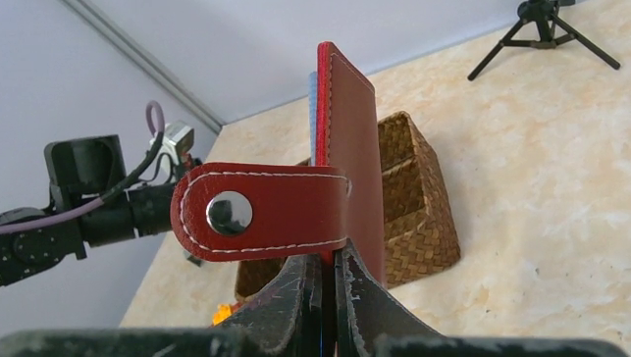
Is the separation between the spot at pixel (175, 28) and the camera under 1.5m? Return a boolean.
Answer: True
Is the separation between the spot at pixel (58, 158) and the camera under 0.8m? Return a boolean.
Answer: True
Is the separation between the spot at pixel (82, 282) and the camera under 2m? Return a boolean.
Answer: True
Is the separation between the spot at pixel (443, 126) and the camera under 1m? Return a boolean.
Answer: True
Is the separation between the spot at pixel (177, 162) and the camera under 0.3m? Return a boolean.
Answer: False
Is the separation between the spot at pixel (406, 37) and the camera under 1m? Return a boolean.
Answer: True
